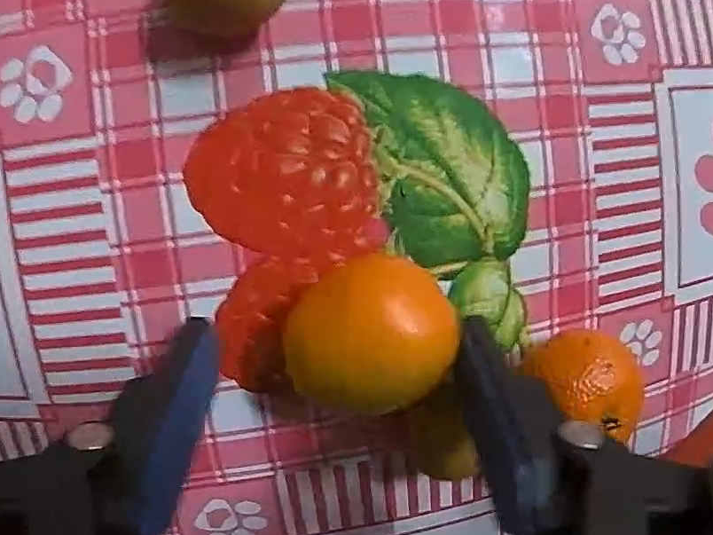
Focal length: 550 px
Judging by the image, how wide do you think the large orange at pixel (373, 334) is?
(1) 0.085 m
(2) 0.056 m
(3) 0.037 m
3
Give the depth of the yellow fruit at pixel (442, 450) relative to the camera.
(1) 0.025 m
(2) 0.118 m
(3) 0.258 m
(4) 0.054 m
2
